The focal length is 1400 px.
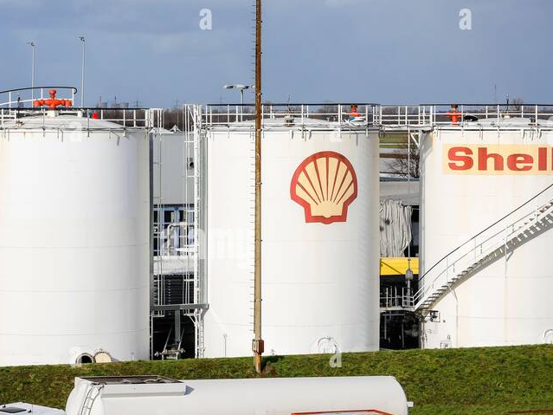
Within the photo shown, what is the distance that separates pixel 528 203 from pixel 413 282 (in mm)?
8038

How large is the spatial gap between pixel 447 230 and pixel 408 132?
395 centimetres

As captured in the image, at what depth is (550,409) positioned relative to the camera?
44.0m

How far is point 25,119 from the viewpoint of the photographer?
45.1 metres

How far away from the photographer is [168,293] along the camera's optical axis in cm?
5214

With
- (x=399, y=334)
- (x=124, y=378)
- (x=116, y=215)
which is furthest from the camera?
(x=399, y=334)

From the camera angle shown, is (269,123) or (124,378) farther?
(269,123)

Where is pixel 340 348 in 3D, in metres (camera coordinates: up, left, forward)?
(-4.86, -2.21, 48.13)

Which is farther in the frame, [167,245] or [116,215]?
[167,245]

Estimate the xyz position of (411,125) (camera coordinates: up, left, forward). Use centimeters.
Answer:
(296, -486, 5099)

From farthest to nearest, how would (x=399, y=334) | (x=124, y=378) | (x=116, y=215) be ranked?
1. (x=399, y=334)
2. (x=116, y=215)
3. (x=124, y=378)

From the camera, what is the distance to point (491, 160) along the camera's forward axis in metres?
50.5

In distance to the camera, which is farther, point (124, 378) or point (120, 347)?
point (120, 347)

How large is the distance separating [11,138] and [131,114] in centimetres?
413

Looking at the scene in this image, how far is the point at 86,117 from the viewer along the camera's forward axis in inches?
1804

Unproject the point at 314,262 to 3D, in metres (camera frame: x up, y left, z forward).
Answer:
(-1.86, -1.30, 47.81)

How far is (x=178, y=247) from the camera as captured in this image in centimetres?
5802

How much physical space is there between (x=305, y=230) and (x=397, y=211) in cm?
1857

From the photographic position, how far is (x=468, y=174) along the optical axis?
166 ft

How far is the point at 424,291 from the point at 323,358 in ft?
21.0

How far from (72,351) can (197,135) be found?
9383 millimetres

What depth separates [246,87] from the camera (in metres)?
55.9

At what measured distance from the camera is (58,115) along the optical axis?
150 feet
